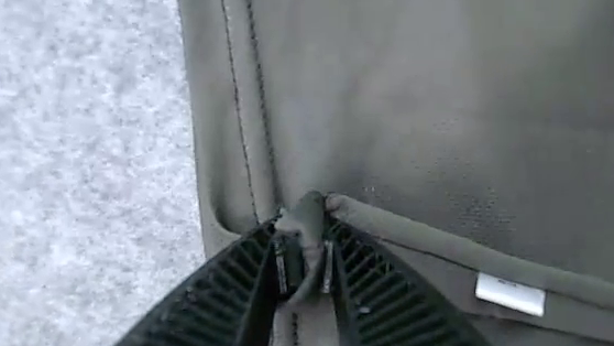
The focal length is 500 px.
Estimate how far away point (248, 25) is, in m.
0.127
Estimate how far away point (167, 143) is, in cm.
13.8
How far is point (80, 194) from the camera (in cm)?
14.2
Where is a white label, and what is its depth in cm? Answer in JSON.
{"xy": [511, 294], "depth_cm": 12.9}
